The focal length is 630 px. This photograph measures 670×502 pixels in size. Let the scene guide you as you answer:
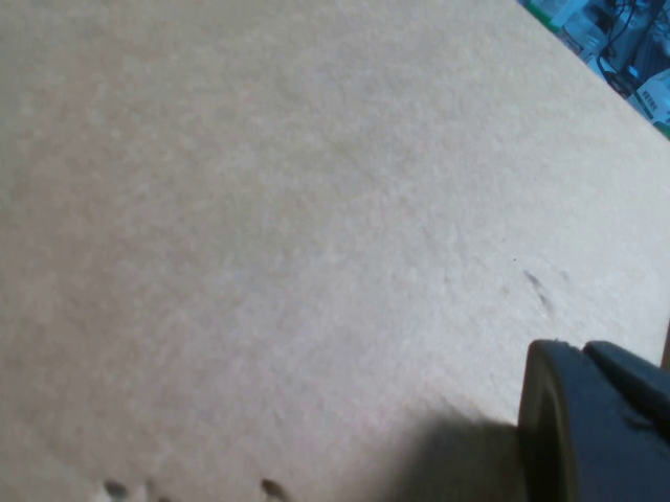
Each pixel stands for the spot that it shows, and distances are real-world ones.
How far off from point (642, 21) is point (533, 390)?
1894 mm

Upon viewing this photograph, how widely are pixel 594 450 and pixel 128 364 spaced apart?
64mm

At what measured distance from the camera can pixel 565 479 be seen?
7.5 centimetres

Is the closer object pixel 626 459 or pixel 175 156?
pixel 626 459

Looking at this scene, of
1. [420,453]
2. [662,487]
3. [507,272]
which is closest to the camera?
[662,487]

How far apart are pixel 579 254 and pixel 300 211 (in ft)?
0.281

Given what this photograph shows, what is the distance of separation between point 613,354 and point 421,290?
39 mm

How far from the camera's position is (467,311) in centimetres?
13.6

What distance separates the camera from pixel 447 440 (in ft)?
0.368

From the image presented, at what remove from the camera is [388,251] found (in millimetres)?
134

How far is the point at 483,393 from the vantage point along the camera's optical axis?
12.4cm

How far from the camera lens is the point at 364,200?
0.458 ft

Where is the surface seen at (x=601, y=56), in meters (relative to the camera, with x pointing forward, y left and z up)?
(1.462, -0.623, 0.463)

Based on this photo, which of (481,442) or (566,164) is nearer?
(481,442)

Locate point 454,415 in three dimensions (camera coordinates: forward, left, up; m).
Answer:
(0.117, -0.023, -0.029)

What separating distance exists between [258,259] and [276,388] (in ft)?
0.081

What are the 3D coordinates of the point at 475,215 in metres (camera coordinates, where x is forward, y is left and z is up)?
(0.157, -0.037, 0.011)

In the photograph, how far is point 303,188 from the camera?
13.1cm

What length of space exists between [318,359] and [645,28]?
1.887m

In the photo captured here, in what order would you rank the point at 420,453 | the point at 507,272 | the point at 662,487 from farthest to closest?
the point at 507,272
the point at 420,453
the point at 662,487

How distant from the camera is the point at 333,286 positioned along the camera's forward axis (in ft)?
0.395

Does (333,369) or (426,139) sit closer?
(333,369)

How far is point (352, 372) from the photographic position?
0.111 meters
